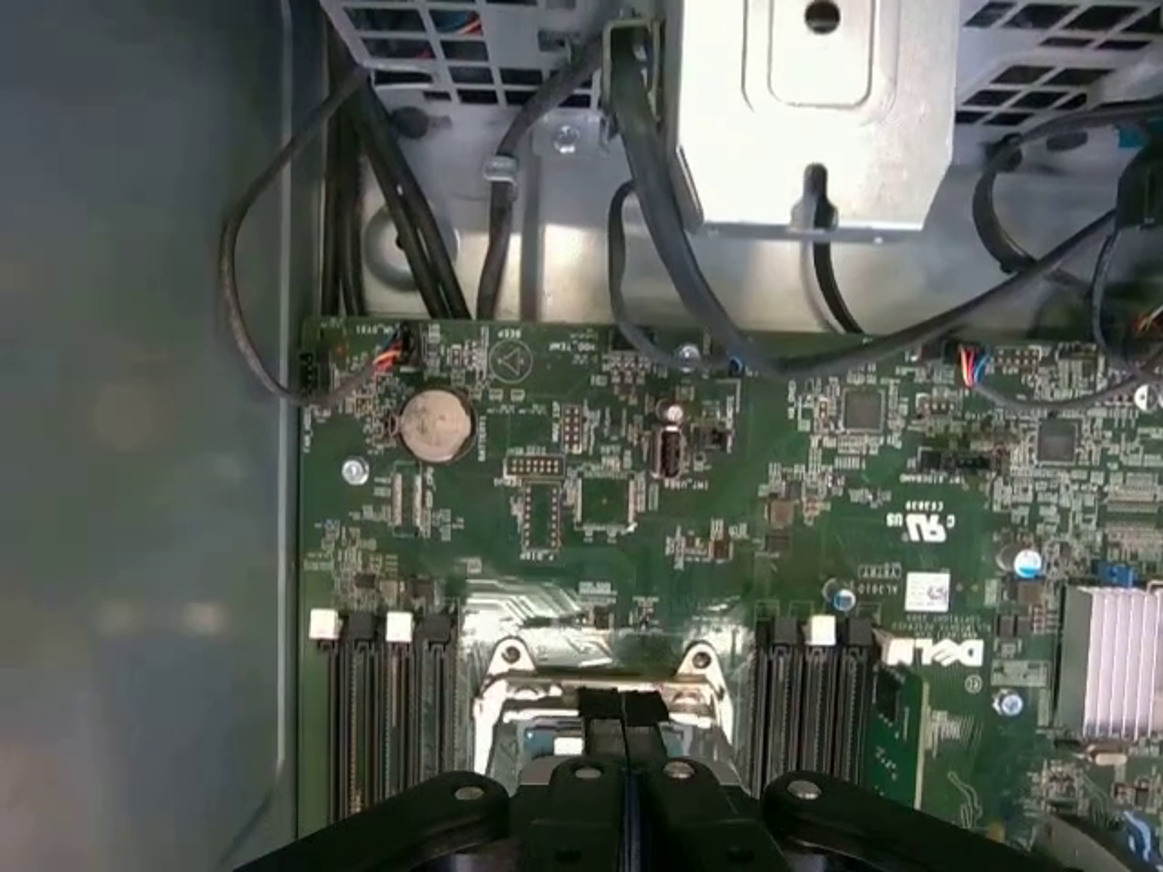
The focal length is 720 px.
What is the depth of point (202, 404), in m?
0.158
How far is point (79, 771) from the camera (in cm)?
12.1
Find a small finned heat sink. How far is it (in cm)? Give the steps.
Pixel: (1113, 660)
Edge pixels: (1108, 587), (1108, 738)
Span in the image = 738 - 587 = 151 px
Real span ≈ 4.6 cm
Distance from the camera = focal length × real span / span in the image = 720 × 4.6 / 151 = 21.9 cm
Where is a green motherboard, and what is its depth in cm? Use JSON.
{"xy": [727, 473], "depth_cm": 21.1}
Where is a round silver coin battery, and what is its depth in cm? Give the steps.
Pixel: (438, 424)
Edge pixels: (410, 398), (464, 452)
Span in the image = √((464 - 410)² + (452 - 398)²) = 76 px
Real span ≈ 2.1 cm
Distance from the camera = focal length × real span / span in the image = 720 × 2.1 / 76 = 19.9 cm
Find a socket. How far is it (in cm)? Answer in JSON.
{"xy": [560, 693], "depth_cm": 20.7}
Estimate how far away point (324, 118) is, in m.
0.187
